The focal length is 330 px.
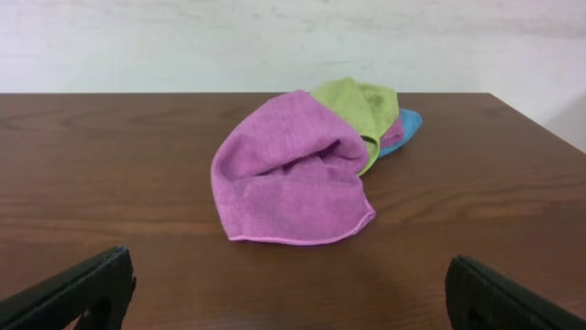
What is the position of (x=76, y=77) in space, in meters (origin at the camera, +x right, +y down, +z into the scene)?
(-0.391, -0.158, 0.574)

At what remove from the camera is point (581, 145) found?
0.83 m

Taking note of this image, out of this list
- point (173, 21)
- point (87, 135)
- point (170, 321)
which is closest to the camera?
point (170, 321)

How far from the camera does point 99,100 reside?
551mm

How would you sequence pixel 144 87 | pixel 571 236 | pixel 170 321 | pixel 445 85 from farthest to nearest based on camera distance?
pixel 445 85, pixel 144 87, pixel 571 236, pixel 170 321

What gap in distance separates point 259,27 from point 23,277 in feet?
1.59

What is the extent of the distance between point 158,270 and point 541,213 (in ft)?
1.39

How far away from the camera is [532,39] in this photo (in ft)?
2.15

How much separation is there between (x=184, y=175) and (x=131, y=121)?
17.2 cm

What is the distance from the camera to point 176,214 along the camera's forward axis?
0.34 meters

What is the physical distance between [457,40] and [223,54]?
45.4 centimetres

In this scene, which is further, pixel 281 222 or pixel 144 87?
pixel 144 87

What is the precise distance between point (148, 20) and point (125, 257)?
56.5 centimetres

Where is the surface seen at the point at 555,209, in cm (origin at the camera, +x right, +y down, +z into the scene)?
(31.2, 5.3, 38.9)

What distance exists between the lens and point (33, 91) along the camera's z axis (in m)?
0.58

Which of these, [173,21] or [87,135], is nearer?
[87,135]

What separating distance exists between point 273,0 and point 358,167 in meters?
0.35

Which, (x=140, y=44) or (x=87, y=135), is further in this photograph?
(x=140, y=44)

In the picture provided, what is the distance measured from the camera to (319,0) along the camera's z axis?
56.3cm

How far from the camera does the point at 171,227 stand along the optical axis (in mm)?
330

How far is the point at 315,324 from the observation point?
25.8 cm

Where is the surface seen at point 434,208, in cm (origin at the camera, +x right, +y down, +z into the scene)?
(16.3, 5.0, 37.7)

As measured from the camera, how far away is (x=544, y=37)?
2.156ft
